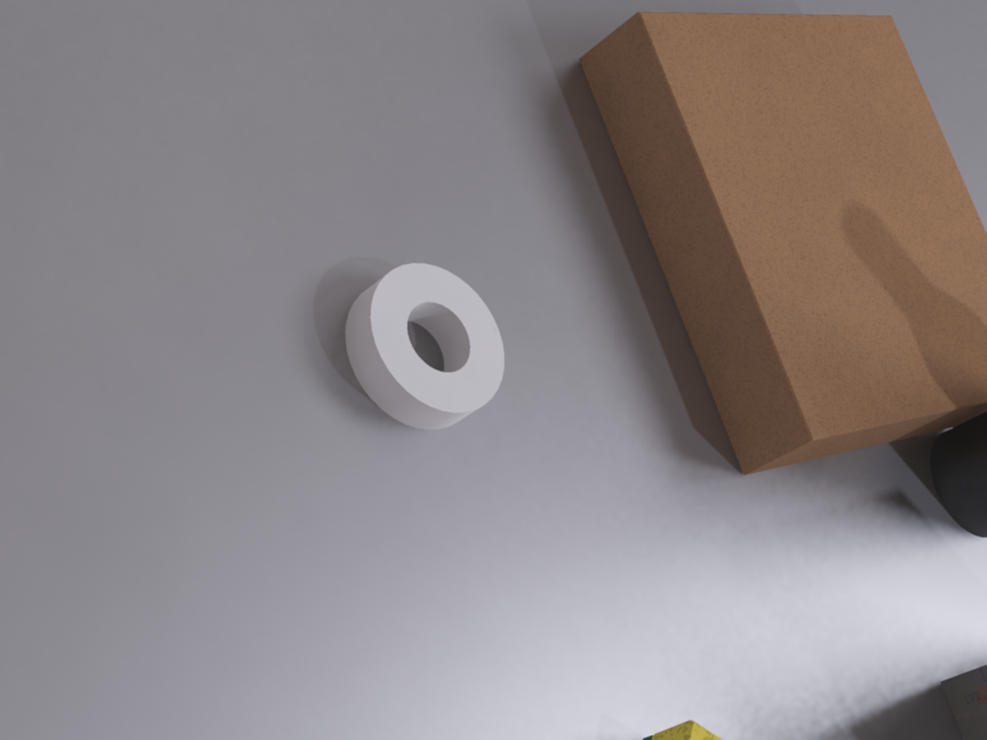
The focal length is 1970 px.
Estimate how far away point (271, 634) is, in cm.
73.2
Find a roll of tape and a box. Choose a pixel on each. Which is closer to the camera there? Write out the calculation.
Roll of tape: at (397, 360), depth ≈ 79.7 cm
Box: at (802, 224), depth ≈ 95.2 cm
Compare the depths: 79.7 < 95.2
Answer: roll of tape
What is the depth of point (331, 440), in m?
0.79
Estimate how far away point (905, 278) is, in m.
0.99
